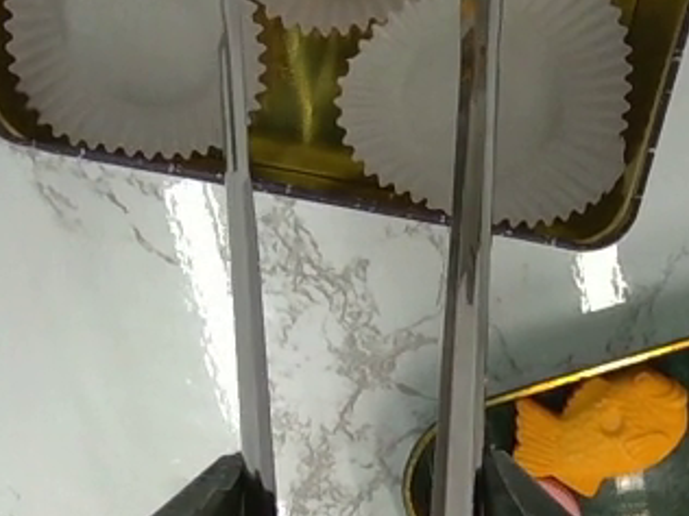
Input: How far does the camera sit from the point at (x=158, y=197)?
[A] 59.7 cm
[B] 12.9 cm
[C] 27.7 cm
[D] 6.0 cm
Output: [C]
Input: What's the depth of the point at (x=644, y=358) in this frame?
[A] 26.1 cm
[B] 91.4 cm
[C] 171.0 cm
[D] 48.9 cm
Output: [A]
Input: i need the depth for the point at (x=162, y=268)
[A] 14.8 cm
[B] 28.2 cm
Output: [B]
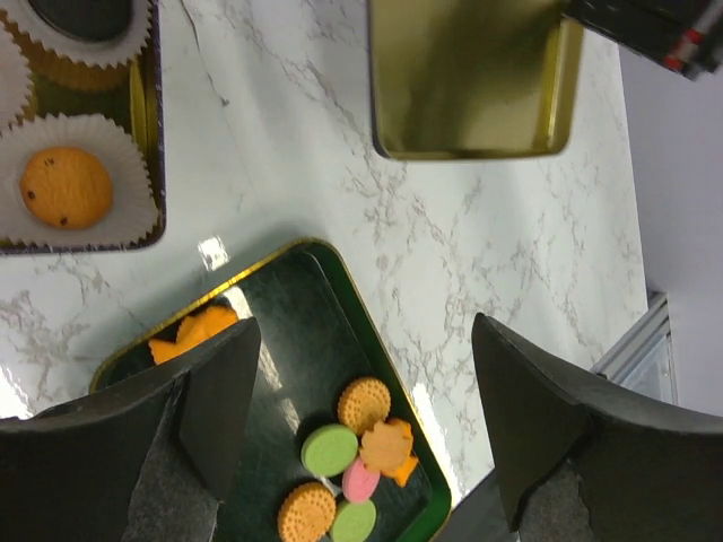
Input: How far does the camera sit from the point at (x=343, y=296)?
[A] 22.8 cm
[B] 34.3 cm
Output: [B]
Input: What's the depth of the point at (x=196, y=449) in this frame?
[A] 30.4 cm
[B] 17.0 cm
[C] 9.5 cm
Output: [C]
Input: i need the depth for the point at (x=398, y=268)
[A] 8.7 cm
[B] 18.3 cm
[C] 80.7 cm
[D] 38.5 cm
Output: [D]
